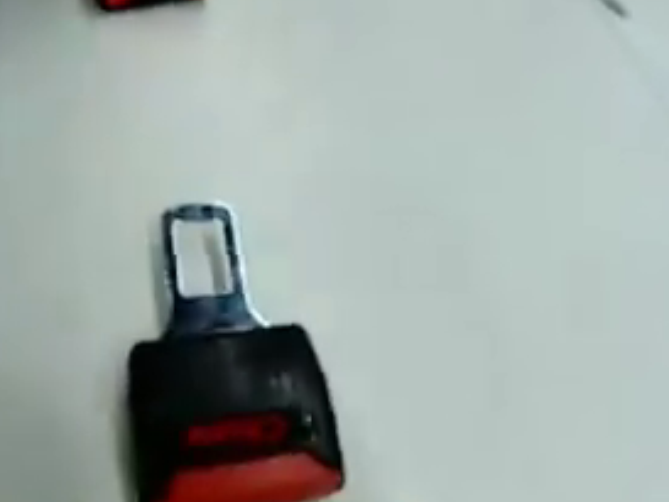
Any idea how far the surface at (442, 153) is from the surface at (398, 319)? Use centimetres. 7.8 centimetres
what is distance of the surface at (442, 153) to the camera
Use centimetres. 20.8 centimetres
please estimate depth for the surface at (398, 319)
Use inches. 6.6 inches
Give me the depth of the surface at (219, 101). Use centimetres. 18.7 centimetres
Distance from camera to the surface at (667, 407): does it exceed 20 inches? no
